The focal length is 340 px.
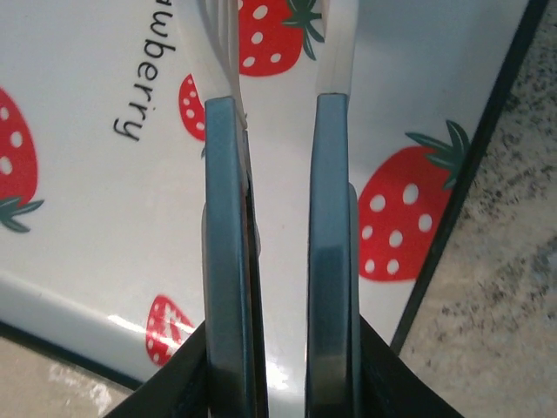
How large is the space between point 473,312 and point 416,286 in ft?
0.123

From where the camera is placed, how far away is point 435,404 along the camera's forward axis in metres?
0.054

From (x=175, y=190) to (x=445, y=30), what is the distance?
14.9 cm

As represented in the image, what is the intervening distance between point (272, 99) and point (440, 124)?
0.258 ft

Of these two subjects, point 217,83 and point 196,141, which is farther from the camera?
point 196,141

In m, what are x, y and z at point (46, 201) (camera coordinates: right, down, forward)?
(-0.129, -0.003, 0.188)

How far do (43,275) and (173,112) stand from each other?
0.394 ft

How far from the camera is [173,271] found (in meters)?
0.182

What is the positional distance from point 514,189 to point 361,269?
8.0 cm

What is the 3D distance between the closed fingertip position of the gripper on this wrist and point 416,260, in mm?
85

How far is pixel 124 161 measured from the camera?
0.180 metres

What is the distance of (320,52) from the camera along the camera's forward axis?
6.30 inches

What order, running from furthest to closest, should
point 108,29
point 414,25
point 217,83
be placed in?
point 108,29
point 414,25
point 217,83

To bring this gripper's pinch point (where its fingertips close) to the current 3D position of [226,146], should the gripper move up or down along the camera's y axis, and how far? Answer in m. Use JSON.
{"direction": "up", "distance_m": 0.045}

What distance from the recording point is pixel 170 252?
7.13 inches

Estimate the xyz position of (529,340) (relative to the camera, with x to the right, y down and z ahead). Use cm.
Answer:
(12.0, 6.4, 16.1)

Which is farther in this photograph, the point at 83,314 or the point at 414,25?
the point at 83,314

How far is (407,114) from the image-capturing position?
0.157 meters

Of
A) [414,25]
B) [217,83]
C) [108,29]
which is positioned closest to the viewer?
[217,83]

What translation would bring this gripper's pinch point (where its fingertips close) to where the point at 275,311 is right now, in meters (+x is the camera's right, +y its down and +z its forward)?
(-0.003, 0.021, 0.080)

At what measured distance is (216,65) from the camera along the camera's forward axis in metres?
0.078

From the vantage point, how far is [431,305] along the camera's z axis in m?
0.167

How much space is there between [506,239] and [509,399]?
0.079 meters

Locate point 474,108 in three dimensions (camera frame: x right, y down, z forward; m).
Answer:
(0.084, -0.042, 0.145)

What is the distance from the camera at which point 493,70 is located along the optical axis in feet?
0.465

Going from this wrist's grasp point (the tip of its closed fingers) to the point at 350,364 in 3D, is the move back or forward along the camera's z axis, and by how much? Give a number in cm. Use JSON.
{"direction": "back", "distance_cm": 3.3}
